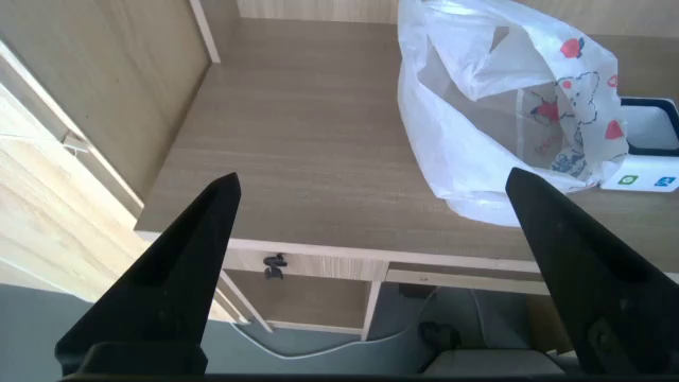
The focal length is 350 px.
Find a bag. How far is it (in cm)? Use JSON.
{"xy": [510, 100], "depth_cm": 53.1}
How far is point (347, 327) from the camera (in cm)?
93.8
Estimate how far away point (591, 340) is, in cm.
8.5
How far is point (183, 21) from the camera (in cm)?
51.0
